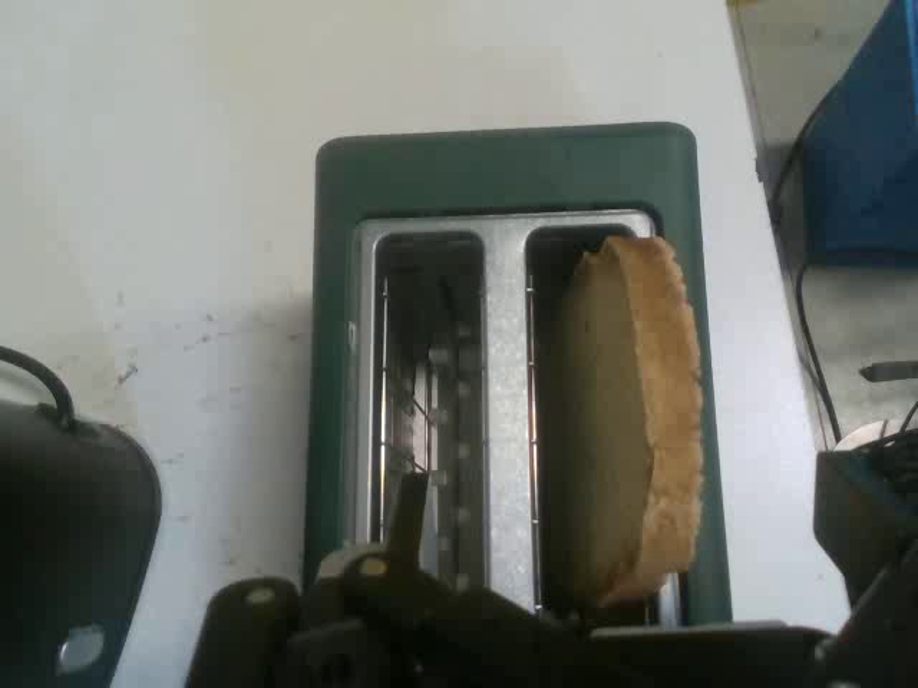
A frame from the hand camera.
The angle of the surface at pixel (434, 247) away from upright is 0°.
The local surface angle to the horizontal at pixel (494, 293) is 8°.
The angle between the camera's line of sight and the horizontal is 75°.
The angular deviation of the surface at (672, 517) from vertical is 64°.
